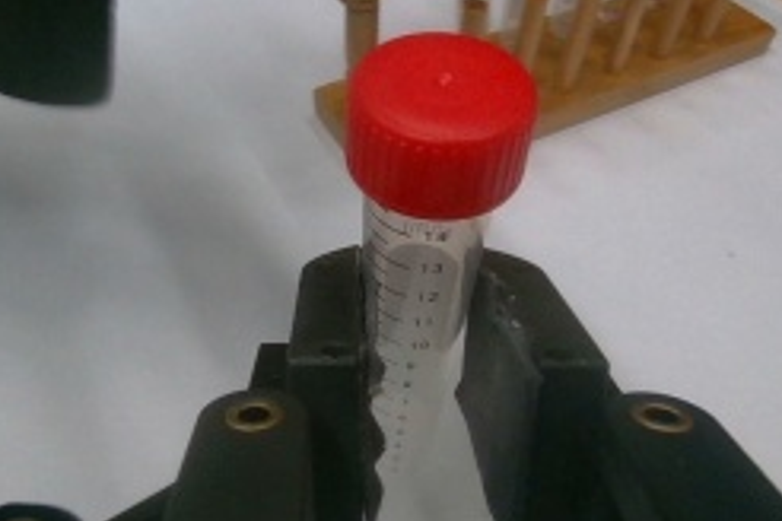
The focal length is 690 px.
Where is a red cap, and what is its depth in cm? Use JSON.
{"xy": [440, 90], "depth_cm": 5.9}
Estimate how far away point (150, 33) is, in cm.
39.1
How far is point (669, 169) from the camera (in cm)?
31.4
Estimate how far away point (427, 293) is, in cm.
8.1
